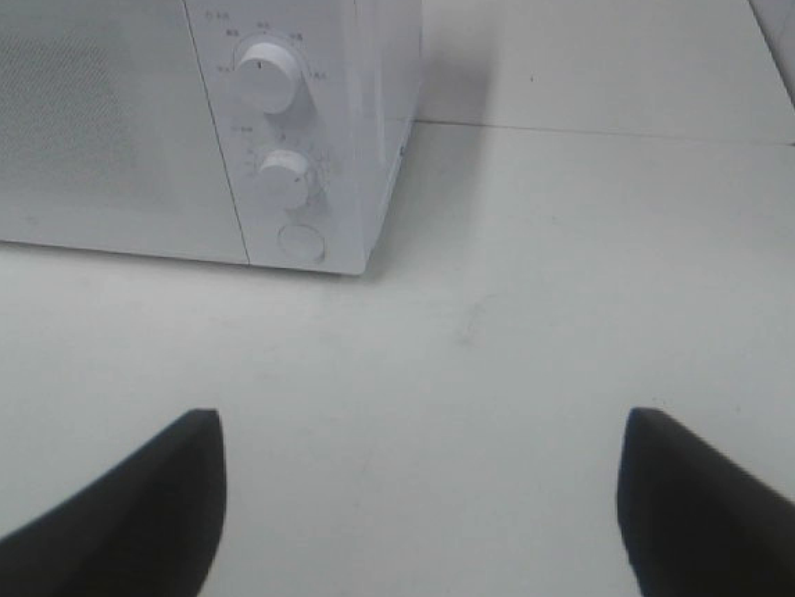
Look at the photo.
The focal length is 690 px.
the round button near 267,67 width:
3.8 centimeters.
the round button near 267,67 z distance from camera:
40.2 centimeters.
